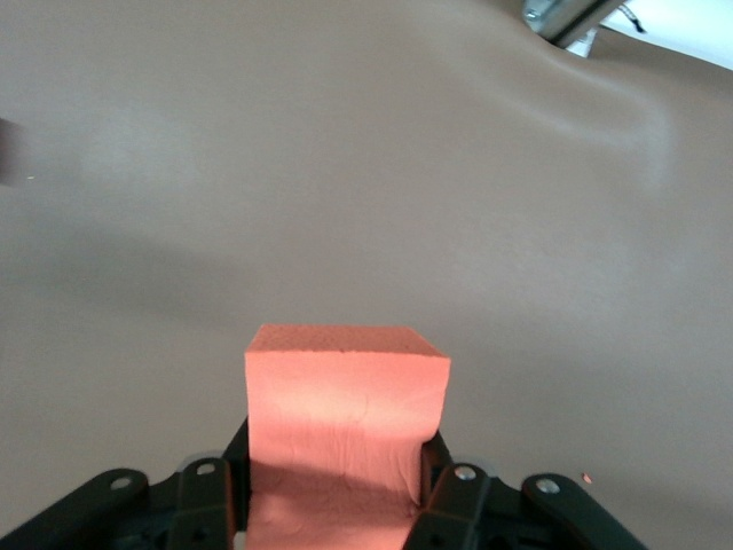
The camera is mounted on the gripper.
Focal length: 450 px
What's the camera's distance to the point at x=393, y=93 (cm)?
45.4
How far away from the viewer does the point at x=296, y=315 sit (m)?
0.467
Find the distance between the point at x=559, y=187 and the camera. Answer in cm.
47.6
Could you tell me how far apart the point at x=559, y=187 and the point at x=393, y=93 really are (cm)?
20.3
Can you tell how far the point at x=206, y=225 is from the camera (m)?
0.451
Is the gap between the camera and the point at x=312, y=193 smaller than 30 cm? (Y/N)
N
